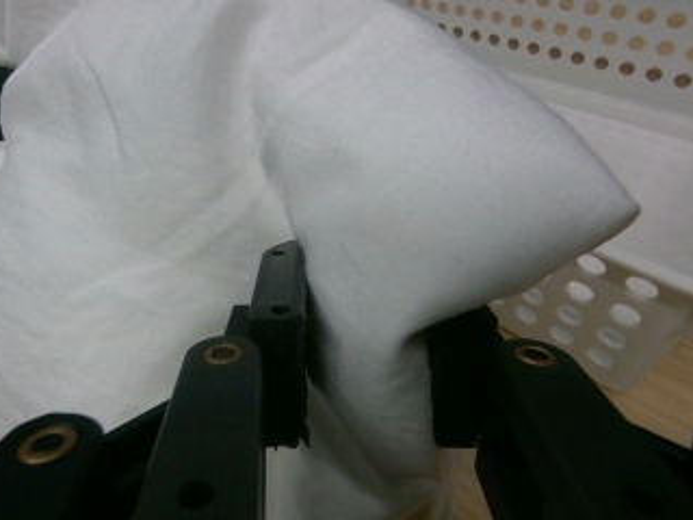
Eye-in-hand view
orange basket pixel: Orange basket not found
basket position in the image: column 646, row 163
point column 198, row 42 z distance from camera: 0.10 meters
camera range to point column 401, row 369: 0.08 meters
